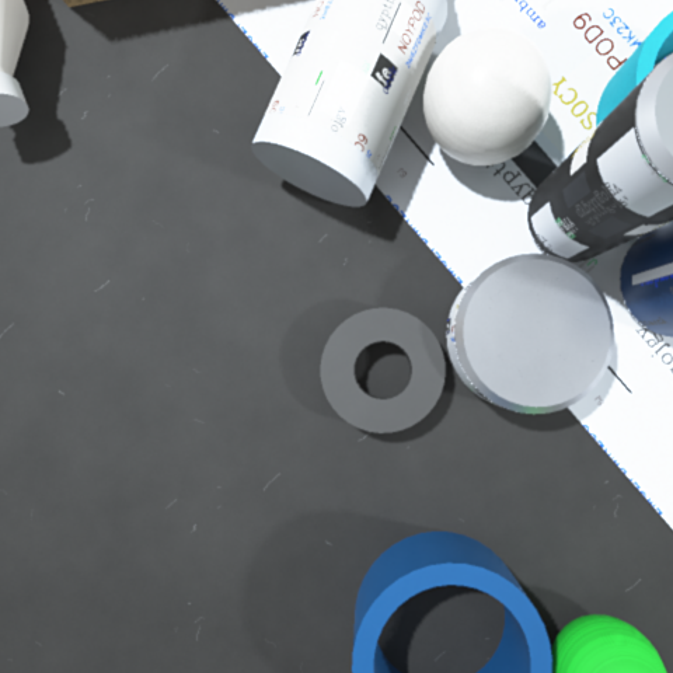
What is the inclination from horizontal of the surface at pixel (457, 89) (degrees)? 39 degrees
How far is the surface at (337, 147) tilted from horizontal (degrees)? 25 degrees
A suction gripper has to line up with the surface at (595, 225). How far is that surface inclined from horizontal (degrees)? 90 degrees
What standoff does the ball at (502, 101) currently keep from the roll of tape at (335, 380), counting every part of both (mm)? 87 millimetres
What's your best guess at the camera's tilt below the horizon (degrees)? 86 degrees
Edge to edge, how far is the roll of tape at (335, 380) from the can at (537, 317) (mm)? 5 millimetres
